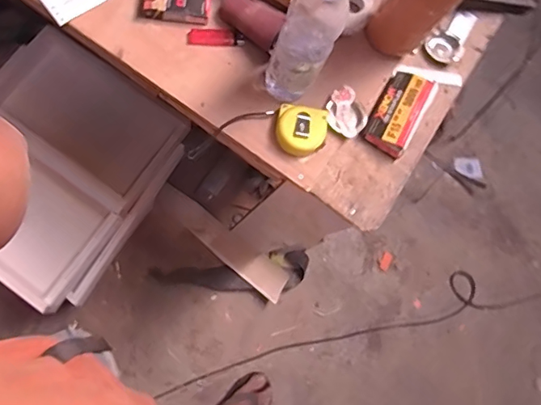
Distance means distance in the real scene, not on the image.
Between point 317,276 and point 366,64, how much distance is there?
0.809 meters

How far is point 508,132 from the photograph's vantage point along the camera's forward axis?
5.447 feet

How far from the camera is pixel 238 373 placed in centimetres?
133.9

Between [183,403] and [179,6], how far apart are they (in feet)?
3.334

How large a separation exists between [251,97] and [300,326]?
0.866 metres

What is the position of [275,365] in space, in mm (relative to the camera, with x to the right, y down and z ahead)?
(3, 417, 1363)

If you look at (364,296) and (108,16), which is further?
(364,296)

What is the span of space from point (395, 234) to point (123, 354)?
839mm

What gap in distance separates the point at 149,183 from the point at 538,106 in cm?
129.8

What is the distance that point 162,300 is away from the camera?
1.337 meters

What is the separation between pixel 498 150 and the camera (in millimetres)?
1654

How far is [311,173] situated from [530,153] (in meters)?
1.274

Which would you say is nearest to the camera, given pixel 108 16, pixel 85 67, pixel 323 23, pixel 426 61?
pixel 323 23

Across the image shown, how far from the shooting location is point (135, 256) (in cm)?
132.7

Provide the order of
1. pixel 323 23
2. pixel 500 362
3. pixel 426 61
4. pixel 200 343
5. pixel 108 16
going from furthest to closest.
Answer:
pixel 500 362 > pixel 200 343 > pixel 426 61 > pixel 108 16 > pixel 323 23

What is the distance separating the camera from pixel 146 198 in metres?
1.186

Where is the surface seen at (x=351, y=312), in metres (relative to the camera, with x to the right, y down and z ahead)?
(0.211, 0.289, 1.423)

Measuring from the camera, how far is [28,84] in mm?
1135

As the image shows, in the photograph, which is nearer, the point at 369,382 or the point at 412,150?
the point at 412,150

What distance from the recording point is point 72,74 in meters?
1.143

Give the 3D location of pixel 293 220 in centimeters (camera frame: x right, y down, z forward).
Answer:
(5.7, 4.1, 137.1)

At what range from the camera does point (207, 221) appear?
1.371m
